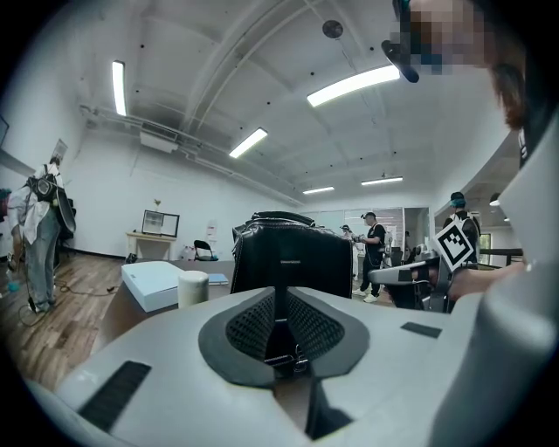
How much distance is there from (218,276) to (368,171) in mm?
5728

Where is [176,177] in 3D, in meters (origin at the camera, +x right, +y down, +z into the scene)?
(-2.878, -1.243, 3.021)

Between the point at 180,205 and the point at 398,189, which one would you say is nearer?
the point at 180,205

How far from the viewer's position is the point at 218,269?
0.912 metres

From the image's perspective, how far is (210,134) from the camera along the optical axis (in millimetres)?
3166

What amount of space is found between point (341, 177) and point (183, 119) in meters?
5.678

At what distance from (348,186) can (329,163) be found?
60.74 inches

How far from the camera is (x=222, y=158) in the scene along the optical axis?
3717 mm

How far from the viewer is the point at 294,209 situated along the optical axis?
6.609m

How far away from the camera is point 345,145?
344.4 centimetres

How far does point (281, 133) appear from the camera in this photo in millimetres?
3291

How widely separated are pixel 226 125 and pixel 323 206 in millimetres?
5029

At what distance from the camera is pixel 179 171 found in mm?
3062

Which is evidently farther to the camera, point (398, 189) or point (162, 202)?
point (398, 189)

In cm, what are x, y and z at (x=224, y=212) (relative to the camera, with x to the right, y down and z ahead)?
(-181.3, -31.0, 405.4)

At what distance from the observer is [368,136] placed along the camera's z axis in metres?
2.885

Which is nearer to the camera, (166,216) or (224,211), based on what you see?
(166,216)

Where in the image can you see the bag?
(293,261)
